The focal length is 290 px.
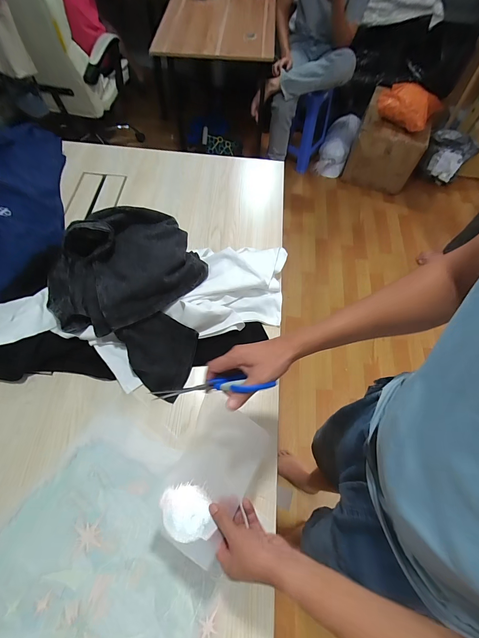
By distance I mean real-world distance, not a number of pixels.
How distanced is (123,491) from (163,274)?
0.465 meters

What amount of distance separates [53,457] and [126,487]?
16.6 cm

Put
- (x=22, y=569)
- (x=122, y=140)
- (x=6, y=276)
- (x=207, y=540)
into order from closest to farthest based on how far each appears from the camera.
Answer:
1. (x=207, y=540)
2. (x=22, y=569)
3. (x=6, y=276)
4. (x=122, y=140)

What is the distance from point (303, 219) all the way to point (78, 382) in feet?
5.255

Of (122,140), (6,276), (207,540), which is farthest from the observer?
(122,140)

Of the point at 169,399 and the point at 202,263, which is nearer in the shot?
the point at 169,399

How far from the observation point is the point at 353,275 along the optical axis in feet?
5.773

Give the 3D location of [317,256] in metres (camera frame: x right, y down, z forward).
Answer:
(0.470, -0.376, 1.800)

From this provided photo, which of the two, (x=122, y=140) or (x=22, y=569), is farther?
(x=122, y=140)

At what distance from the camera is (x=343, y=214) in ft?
6.320

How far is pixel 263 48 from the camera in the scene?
183.6cm

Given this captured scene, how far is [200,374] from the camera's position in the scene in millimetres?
683

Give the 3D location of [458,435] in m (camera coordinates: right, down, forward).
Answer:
(0.210, 0.113, 0.277)

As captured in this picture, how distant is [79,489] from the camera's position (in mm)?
553

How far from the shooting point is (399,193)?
2056 millimetres

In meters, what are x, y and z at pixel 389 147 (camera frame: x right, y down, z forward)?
(0.880, -1.004, 1.788)

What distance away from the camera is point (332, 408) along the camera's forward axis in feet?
4.702

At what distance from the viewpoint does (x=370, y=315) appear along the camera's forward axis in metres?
0.433

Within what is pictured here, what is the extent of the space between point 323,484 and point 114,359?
84.2 centimetres

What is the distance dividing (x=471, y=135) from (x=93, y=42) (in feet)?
7.680

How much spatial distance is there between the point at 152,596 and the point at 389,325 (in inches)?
23.68

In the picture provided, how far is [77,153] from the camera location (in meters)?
1.006

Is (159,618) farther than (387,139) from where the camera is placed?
No
